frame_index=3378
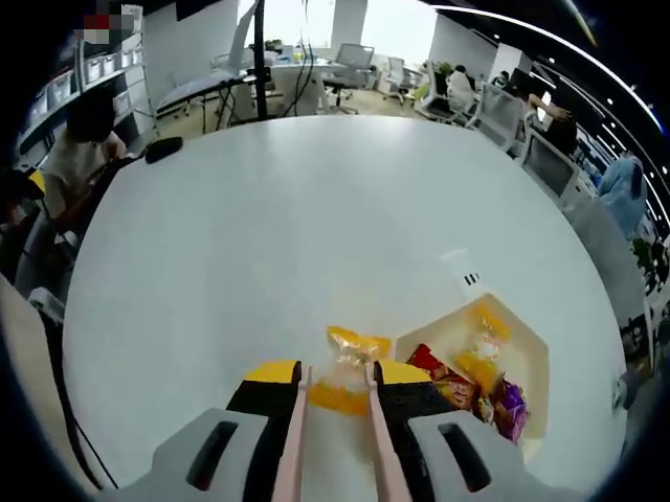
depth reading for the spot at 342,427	14.0 cm
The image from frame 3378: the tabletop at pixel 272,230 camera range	24.4 cm
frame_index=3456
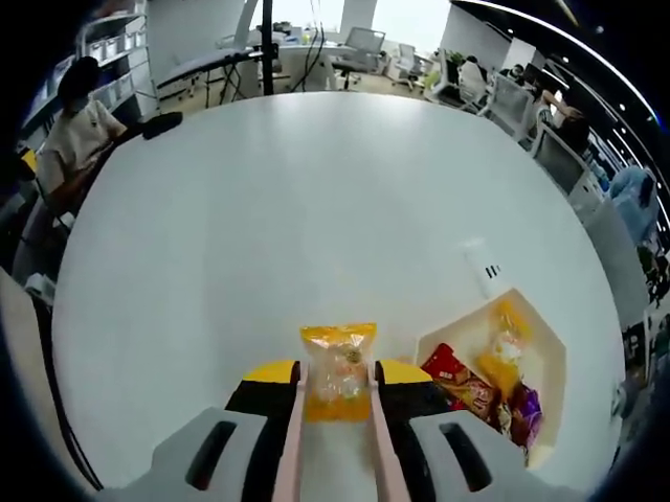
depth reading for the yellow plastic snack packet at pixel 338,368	11.5 cm
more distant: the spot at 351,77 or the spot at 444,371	The spot at 351,77
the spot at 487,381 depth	12.8 cm
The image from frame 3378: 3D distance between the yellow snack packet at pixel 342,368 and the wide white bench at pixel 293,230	15.6 cm
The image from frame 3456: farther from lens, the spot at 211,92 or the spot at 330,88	The spot at 211,92
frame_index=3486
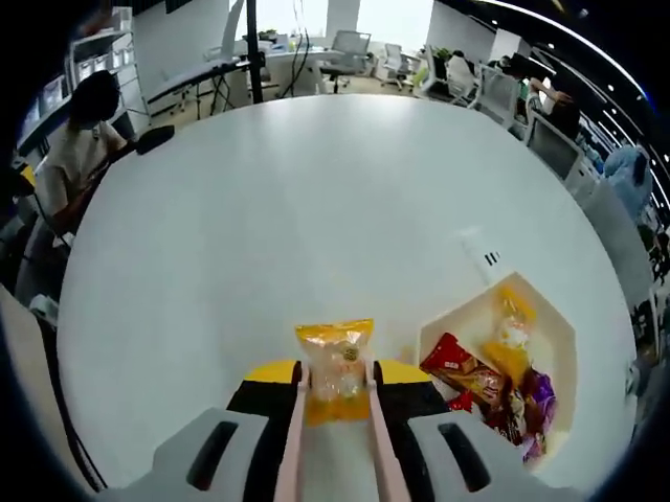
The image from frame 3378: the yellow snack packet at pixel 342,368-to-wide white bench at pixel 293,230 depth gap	8.1 cm
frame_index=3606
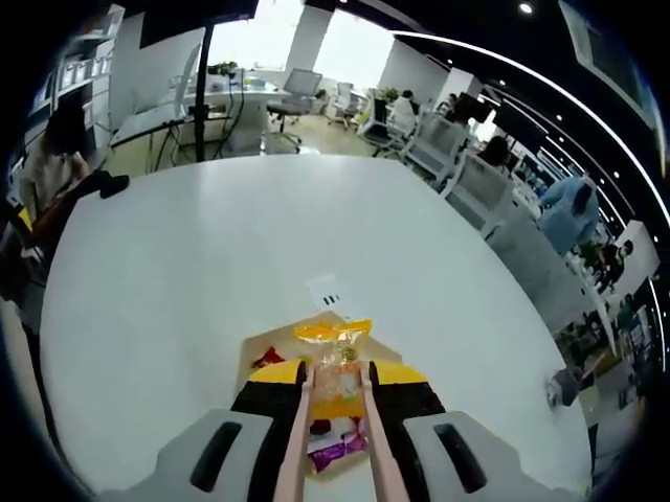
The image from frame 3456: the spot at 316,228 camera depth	20.3 cm
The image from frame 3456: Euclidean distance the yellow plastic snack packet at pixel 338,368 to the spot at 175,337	13.4 cm
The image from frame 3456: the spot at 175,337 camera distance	13.5 cm
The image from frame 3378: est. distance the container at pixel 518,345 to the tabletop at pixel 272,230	30.8 cm
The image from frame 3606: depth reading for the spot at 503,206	119.1 cm
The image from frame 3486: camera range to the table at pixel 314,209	21.6 cm
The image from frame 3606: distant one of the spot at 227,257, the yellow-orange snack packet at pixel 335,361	The spot at 227,257
